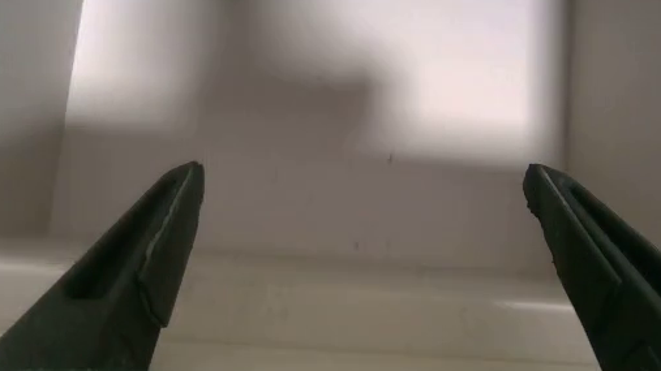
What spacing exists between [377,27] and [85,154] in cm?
20.4

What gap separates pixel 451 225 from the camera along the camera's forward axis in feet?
0.920

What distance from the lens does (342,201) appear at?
0.912ft

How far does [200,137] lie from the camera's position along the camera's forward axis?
27.5 cm

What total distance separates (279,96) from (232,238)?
0.316ft

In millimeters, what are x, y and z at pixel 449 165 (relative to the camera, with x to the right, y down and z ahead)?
(79, -13, 281)

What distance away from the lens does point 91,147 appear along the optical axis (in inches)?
10.61

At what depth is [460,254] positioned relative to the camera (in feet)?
0.919

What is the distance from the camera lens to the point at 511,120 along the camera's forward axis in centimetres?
28.3

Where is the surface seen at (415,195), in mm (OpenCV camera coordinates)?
(56, 7, 280)

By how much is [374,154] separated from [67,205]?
0.644 feet

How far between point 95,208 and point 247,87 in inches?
4.80

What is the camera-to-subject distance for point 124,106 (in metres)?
0.272

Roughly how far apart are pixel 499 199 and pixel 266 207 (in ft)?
0.505

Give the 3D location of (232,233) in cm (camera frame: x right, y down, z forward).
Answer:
(-6.2, 3.1, 27.4)

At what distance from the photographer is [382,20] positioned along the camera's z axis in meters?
0.280

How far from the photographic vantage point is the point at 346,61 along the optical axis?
27.9 cm

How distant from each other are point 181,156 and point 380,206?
132 millimetres
